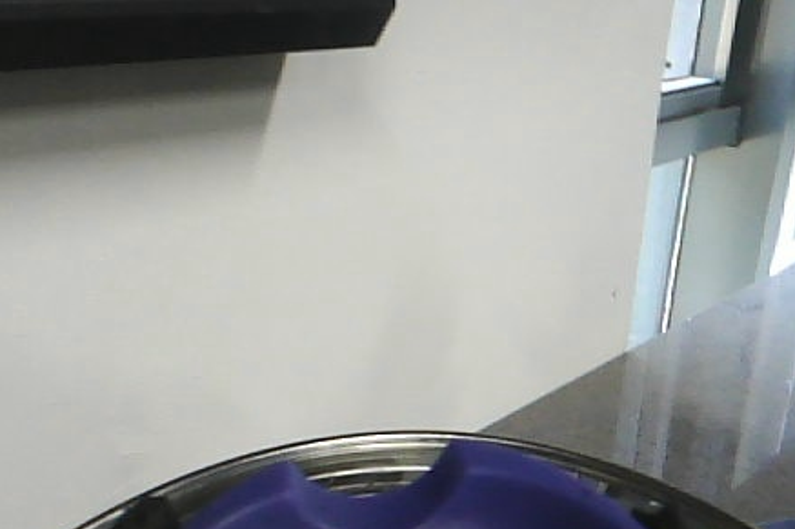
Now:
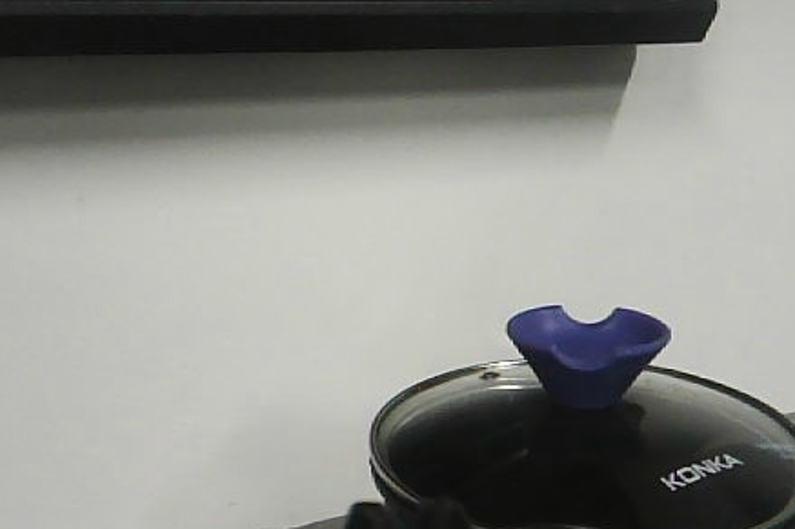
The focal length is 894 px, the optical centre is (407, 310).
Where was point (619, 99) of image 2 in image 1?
[268, 107]
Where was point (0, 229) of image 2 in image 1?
out of view
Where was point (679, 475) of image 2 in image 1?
out of view
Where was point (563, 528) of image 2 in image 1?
out of view
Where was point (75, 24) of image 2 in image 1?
out of view
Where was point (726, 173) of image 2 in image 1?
[400, 189]
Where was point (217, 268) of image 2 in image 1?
out of view
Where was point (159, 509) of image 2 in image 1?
out of view
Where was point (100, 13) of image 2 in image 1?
out of view
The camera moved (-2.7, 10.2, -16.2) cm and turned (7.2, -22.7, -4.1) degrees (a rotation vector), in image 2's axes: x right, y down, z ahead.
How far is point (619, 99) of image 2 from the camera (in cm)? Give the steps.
In image 1: (268, 107)
Lens distortion: small
Without the rotation = (268, 107) rotated by (-7.2, 22.7, 4.1) degrees = (638, 224)
Parallax in y = 224 - 99 = 125 px
Pixels from centre = 224 - 310 = -86 px
Depth = (focal length * move down - pixels from centre * move ahead) / parallax = (894 * 10.2 - (-86) * (-16.2)) / 125 = (9118.8 - 1393.2) / 125 = 7725.6 / 125 = 61.8 cm
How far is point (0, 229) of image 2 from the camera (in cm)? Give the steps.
In image 1: out of view, so can't triangulate
Depth by eye ~ 48.1 cm
